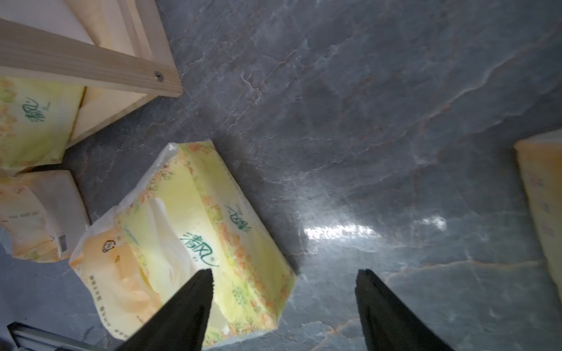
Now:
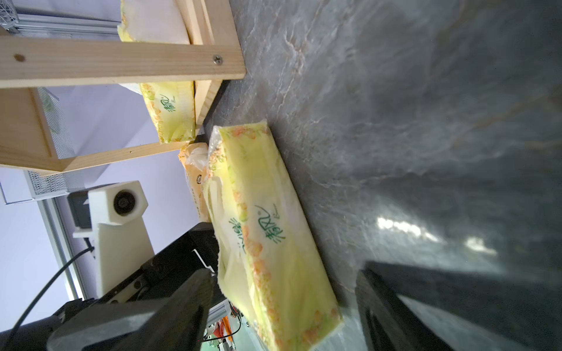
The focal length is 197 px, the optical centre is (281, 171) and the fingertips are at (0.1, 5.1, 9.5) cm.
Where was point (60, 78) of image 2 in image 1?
out of view
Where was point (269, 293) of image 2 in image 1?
[253, 270]
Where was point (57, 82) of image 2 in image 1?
out of view
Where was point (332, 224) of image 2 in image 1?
[283, 209]
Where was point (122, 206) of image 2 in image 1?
out of view
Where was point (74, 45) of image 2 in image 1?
out of view
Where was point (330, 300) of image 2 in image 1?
[287, 266]
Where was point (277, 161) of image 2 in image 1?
[227, 172]
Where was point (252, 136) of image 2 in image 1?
[206, 151]
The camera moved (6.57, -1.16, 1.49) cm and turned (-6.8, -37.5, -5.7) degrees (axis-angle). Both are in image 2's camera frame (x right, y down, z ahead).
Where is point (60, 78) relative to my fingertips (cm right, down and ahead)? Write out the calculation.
Match in image 1: out of view, so can't triangulate
Depth ≈ 10.1 cm
Right of the camera ≈ -11.4 cm
Down from the camera ≈ -4.4 cm
Offset = (right, down, depth) - fingertips = (-11.4, -4.4, 10.1) - (0.1, 5.1, 9.5) = (-11.5, -9.5, 0.6) cm
If I closed now, would that point be between the fingertips? no
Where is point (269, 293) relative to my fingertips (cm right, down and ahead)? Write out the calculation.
Match in image 1: (253, 270)
Lens distortion: small
With the camera's turn undone = (253, 270) rotated by (6.8, 37.5, 5.7) degrees = (380, 254)
Disparity in x = 380 - 269 = 111 px
Pixels from centre = 380 - 281 = 99 px
Depth = (focal length * move right - pixels from centre * move ahead) / disparity = (197 * 6.57 - 99 * 1.49) / 111 = (1294.29 - 147.51) / 111 = 1146.78 / 111 = 10.3 cm
Right of the camera ≈ -0.6 cm
Down from the camera ≈ 6.0 cm
Offset = (right, down, depth) - fingertips = (-0.6, 6.0, 10.3) - (0.1, 5.1, 9.5) = (-0.7, 0.9, 0.8) cm
If I closed now, would that point be between the fingertips? maybe
